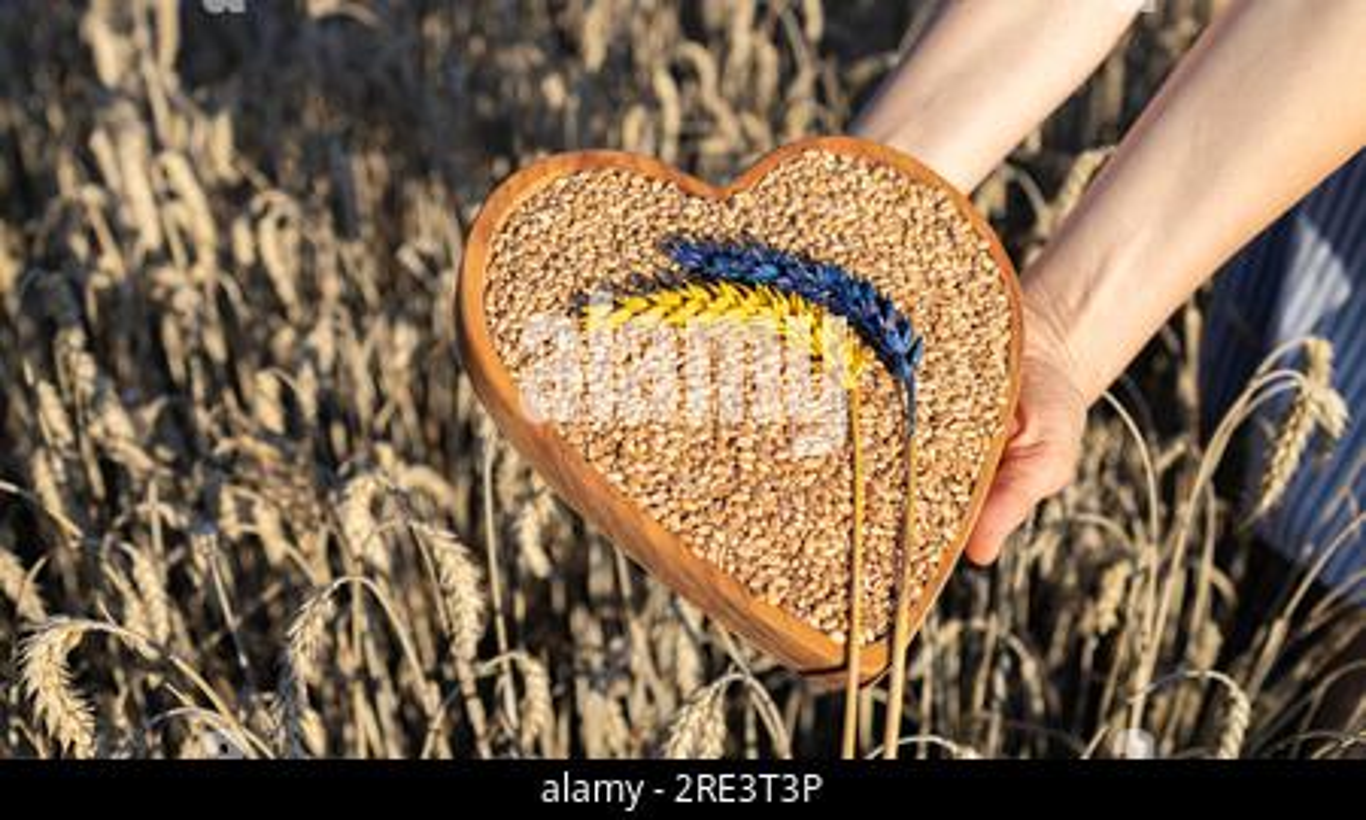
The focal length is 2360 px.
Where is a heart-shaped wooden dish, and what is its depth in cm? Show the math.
Location: (754, 472)
Edge pixels: (487, 205), (972, 520)
Apparent size = √((972 - 487)² + (520 - 205)²) = 578 px
True size ≈ 19.5 cm
Depth = focal length × true size / apparent size = 2360 × 19.5 / 578 = 79.6 cm
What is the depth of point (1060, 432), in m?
0.82
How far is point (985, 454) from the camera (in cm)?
80.1
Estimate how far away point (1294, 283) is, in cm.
102.4
